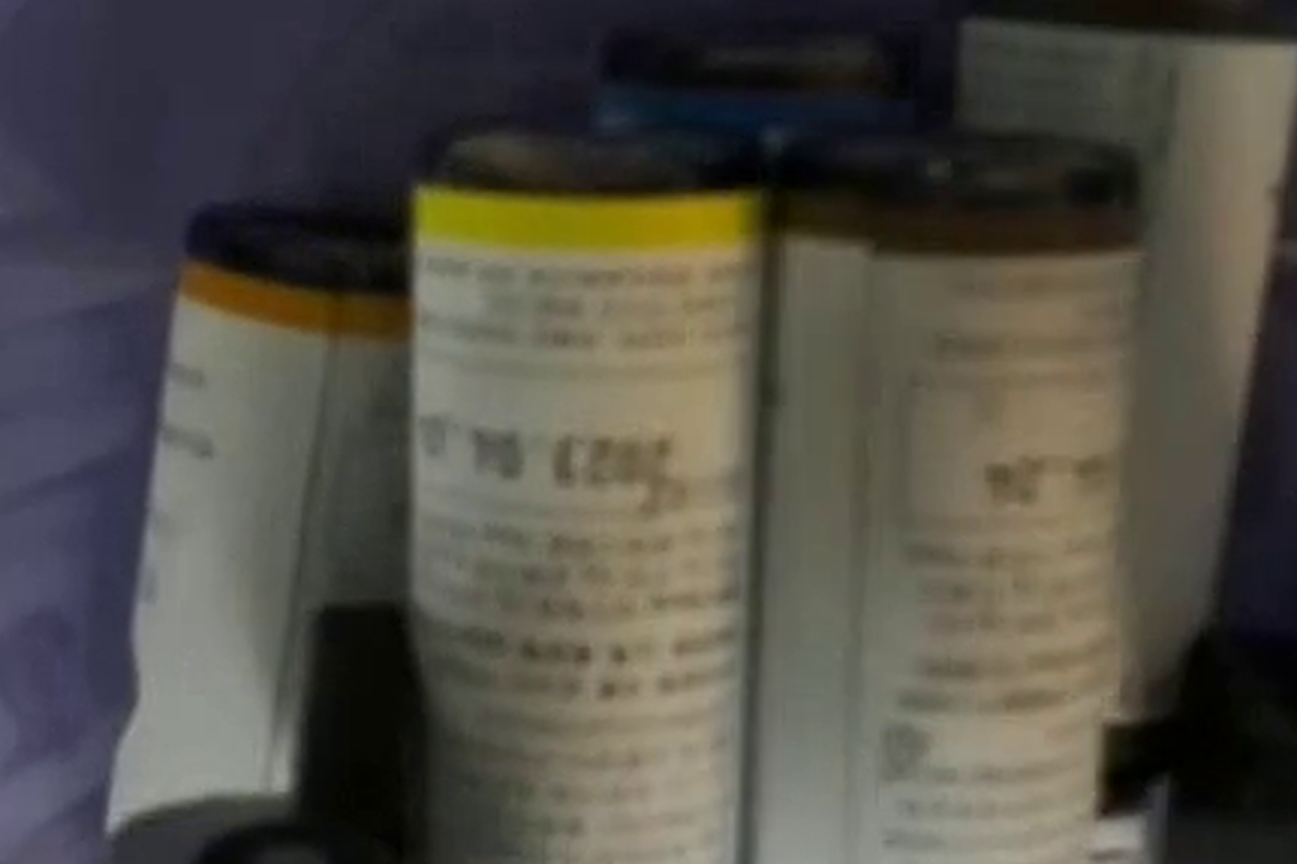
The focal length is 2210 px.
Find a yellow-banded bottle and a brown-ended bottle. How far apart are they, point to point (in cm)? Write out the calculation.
Yellow-banded bottle: pixel (579, 600), depth ~ 14.6 cm
Brown-ended bottle: pixel (940, 724), depth ~ 14.7 cm
Offset in the image plane ~ 2.5 cm
Depth offset = 14.7 - 14.6 = 0.1 cm
Total distance = sqrt(offset in the image plane**2 + depth offset**2) = sqrt(2.5**2 + 0.1**2) = 2.5 cm
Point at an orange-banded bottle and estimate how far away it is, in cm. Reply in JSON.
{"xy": [248, 540], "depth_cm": 16.8}
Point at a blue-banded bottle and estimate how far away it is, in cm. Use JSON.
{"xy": [747, 112], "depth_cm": 15.8}
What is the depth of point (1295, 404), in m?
0.179
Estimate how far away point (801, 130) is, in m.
0.153
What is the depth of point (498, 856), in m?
0.150
